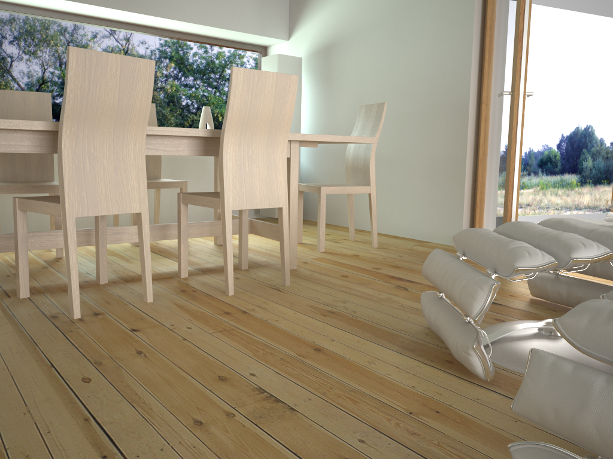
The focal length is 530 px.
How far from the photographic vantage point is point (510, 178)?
2.92 meters

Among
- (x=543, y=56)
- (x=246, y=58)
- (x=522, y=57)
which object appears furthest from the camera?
(x=543, y=56)

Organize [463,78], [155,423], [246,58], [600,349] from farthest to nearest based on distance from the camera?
[246,58], [463,78], [155,423], [600,349]

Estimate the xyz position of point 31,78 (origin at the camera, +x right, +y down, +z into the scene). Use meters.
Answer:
(-2.26, -1.11, 4.36)

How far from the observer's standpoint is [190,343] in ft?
5.91

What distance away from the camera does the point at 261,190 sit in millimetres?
2509

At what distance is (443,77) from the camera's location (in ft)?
12.8

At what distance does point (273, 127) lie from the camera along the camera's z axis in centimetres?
250

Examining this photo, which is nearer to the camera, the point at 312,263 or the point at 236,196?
the point at 236,196

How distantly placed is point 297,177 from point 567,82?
21.3 metres

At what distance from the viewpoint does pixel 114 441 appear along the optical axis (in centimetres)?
118

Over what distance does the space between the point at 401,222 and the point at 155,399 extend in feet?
10.3

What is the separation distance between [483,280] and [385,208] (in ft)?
9.57

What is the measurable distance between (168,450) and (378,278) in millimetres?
1811

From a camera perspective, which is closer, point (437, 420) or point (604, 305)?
point (604, 305)

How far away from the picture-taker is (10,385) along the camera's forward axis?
145cm

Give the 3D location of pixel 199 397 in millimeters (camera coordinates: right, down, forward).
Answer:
(-283, 488, 1403)

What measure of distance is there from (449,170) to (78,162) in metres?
2.68

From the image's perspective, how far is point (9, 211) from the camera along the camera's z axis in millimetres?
3978

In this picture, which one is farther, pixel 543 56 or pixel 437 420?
pixel 543 56

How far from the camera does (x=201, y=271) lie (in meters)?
2.89

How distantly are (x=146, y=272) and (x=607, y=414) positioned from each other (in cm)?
186

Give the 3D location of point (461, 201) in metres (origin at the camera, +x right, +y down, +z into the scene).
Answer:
(1.12, -0.09, 3.83)
